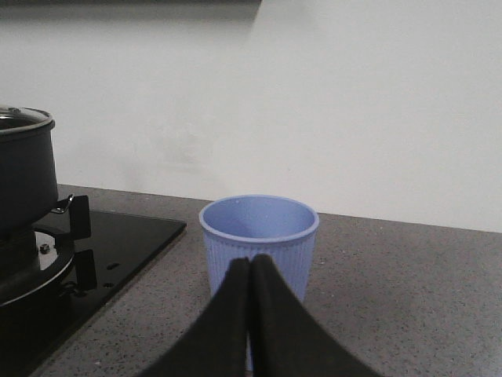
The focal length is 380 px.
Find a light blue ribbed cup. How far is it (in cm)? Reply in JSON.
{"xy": [245, 225], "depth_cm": 30.4}
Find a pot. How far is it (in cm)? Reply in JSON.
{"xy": [28, 184], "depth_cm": 33.5}
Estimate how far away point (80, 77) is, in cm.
59.6
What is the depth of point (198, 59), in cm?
54.9
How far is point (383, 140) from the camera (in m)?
0.514
